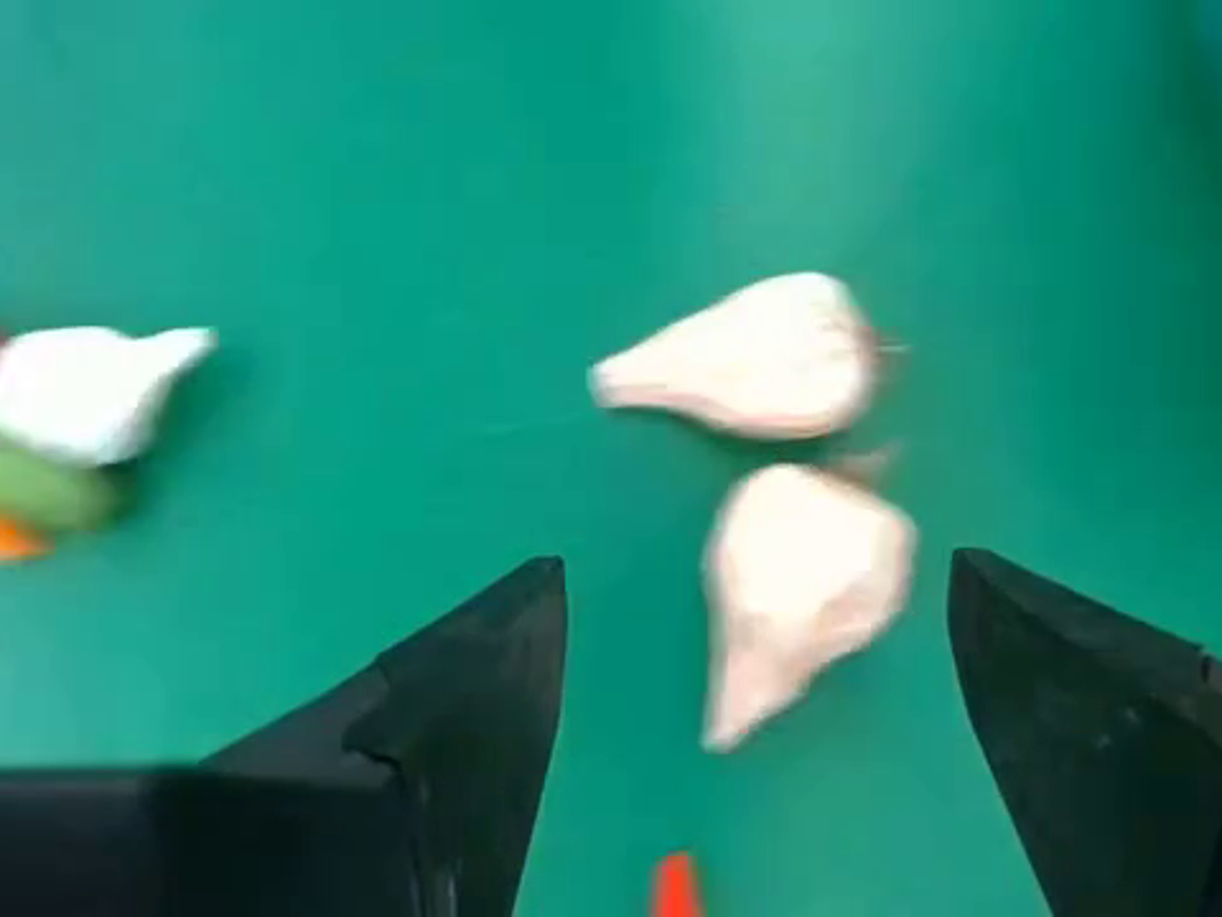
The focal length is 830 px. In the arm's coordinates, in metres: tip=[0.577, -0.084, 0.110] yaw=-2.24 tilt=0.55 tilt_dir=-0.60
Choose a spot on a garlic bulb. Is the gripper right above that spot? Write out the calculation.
Garlic bulb: pixel (810, 551)
Where the gripper would land: (723, 602)
Error right in the picture ~ 0.020 m
Error up in the picture ~ 0.011 m
Picture right, in the arm's axes = (cos(yaw), sin(yaw)) = (cos(-2.24), sin(-2.24)) = (-0.620, -0.784)
Picture up, in the arm's axes = (-sin(yaw), cos(yaw)) = (0.784, -0.620)
Move = error right * picture right + error up * picture up = 0.020 * (-0.620, -0.784) + 0.011 * (0.784, -0.620) = (-0.004, -0.022) m
Target = tip + move = (0.577, -0.084) + (-0.004, -0.022) = (0.573, -0.106) m
Length of the move = sqrt((-0.004)**2 + (-0.022)**2) = 0.022 m
Lined up (within 0.02 m)? 0.022 >= 0.02, so no
